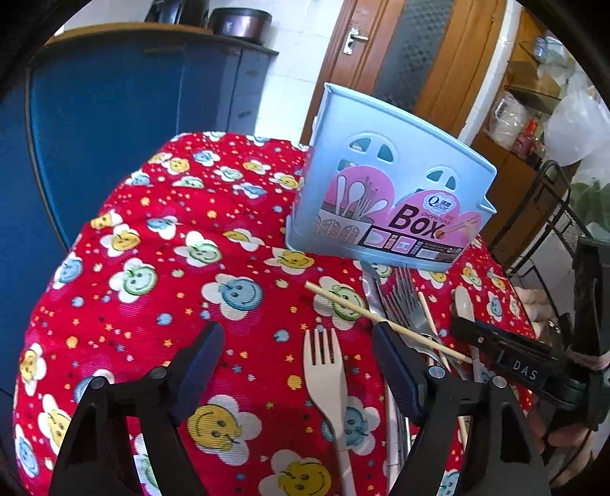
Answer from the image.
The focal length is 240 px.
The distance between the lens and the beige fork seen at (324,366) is 5.4 inches.
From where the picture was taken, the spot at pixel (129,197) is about 7.8 inches away.
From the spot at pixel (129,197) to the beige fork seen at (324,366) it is 9.8 inches.
